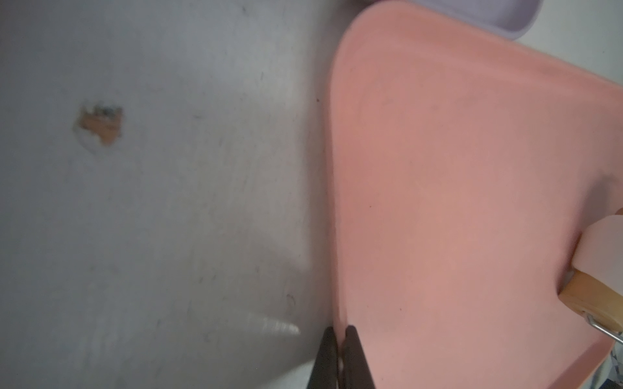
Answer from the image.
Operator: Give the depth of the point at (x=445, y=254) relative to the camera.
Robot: 122 mm
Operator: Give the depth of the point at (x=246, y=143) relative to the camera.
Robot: 75 mm
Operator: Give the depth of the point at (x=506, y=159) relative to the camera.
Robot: 135 mm
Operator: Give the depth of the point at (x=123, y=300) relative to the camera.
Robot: 66 mm
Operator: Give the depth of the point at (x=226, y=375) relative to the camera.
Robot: 87 mm
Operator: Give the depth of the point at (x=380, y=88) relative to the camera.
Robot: 88 mm
